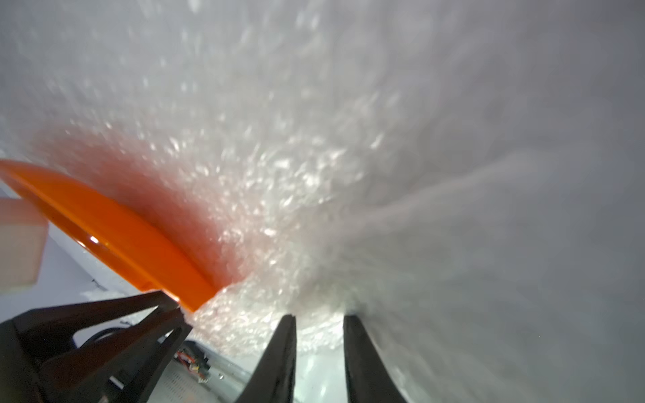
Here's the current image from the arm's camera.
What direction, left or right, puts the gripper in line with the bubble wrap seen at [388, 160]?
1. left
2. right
2
